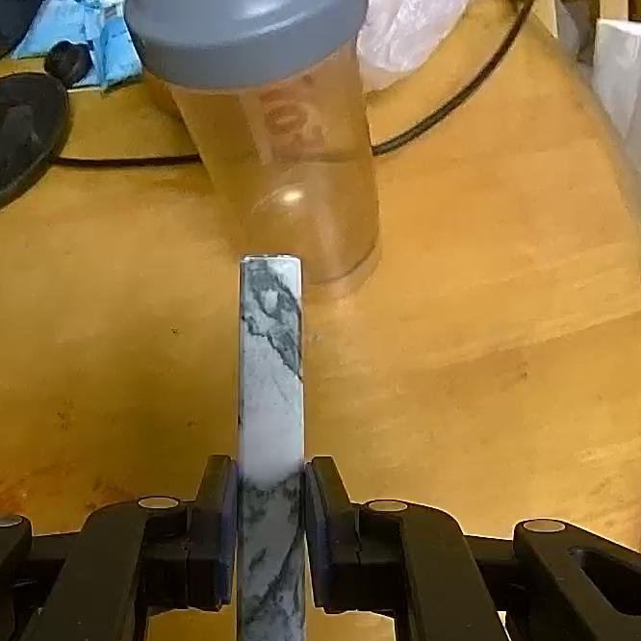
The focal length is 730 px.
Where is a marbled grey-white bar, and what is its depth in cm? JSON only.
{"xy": [269, 596], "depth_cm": 13.1}
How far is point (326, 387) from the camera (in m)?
0.340
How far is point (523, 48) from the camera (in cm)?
44.9
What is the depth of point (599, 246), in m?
0.350
